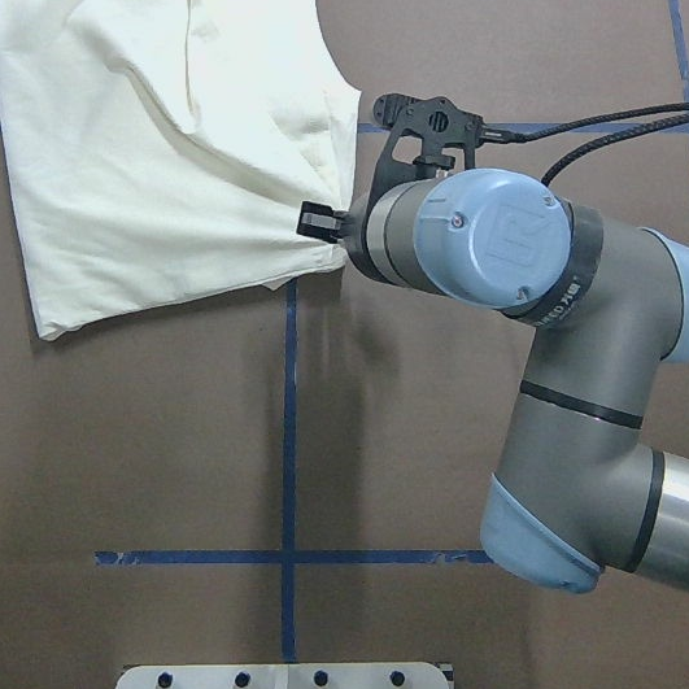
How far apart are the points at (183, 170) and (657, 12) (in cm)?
52.0
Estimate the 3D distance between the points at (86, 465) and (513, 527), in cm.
40.2
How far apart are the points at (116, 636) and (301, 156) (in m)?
0.448
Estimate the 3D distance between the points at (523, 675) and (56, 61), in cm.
69.7
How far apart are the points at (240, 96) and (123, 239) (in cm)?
18.8
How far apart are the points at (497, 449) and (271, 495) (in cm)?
20.0
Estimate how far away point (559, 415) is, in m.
0.536
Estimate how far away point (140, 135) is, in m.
0.872
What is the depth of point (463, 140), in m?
0.651
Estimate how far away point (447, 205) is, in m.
0.507
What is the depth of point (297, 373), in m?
0.813
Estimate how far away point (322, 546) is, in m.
0.761
